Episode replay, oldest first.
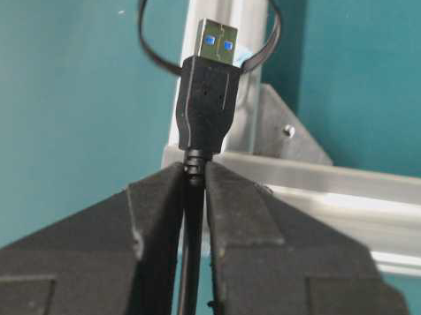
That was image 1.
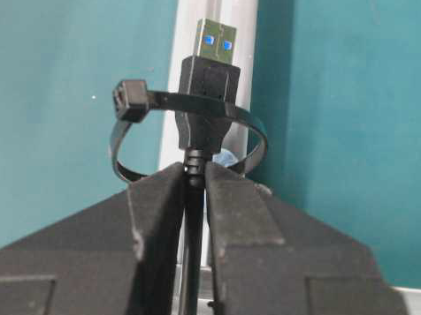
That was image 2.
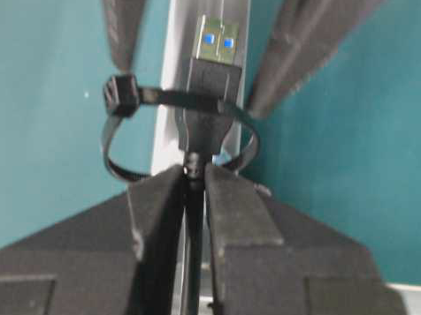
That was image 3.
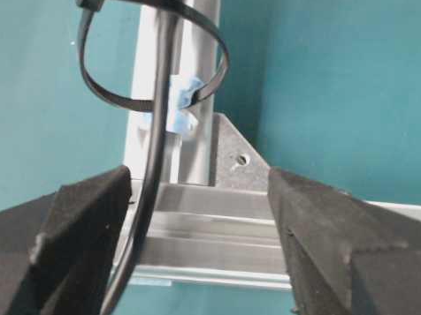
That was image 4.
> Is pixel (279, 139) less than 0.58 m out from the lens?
yes
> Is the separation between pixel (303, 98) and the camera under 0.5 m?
yes
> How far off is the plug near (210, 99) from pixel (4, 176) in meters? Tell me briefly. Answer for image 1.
About 0.096 m.
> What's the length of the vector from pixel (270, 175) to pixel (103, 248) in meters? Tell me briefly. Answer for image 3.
Somewhere around 0.150 m.
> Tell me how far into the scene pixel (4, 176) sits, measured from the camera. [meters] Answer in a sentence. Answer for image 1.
It's about 0.214 m away.
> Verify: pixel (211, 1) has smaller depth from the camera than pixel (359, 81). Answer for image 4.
yes
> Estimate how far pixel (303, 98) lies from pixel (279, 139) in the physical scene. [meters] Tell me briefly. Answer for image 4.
Close to 0.022 m.
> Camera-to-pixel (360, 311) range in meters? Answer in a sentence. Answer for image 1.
Its depth is about 0.068 m.
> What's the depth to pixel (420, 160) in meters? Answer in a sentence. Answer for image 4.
The camera is 0.237 m from pixel (420, 160).
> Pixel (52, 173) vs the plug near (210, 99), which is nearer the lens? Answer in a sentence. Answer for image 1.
That would be the plug near (210, 99).
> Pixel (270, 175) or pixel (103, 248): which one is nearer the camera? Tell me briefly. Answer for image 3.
pixel (103, 248)
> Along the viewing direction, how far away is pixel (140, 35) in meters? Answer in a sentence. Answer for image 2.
It's roughly 0.235 m from the lens.
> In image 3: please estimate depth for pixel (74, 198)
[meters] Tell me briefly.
0.211 m or so.
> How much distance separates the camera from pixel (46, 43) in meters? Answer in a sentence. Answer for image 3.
The camera is 0.229 m from pixel (46, 43).
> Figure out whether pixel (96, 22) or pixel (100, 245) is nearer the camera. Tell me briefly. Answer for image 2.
Pixel (100, 245).
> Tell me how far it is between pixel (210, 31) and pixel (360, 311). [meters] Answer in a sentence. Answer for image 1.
It's about 0.109 m.
